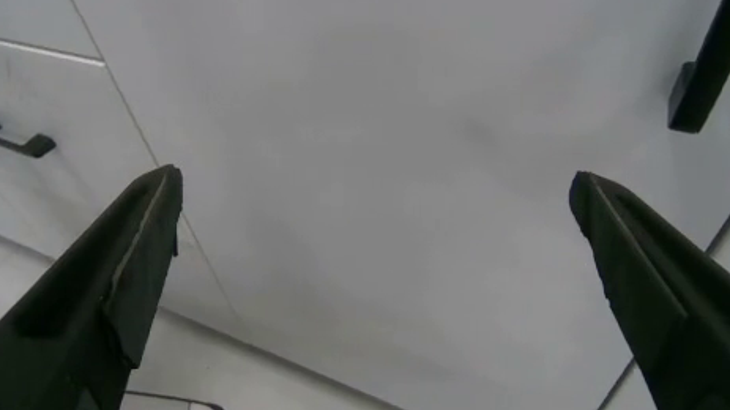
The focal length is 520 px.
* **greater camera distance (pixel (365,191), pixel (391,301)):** Pixel (391,301)
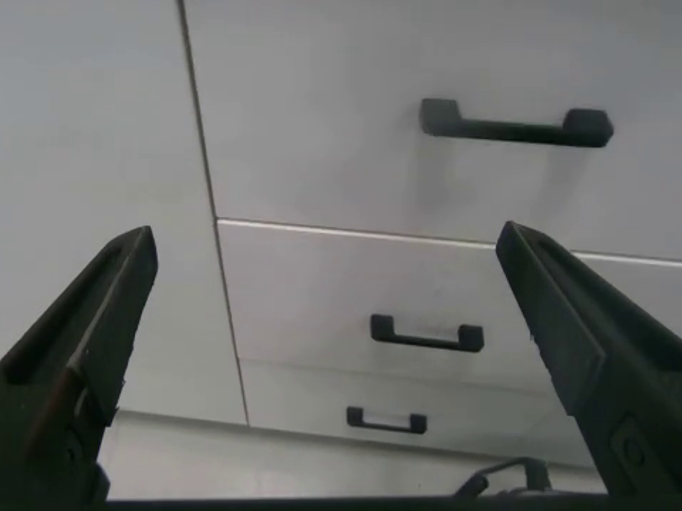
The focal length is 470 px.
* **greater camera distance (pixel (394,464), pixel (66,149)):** Pixel (394,464)
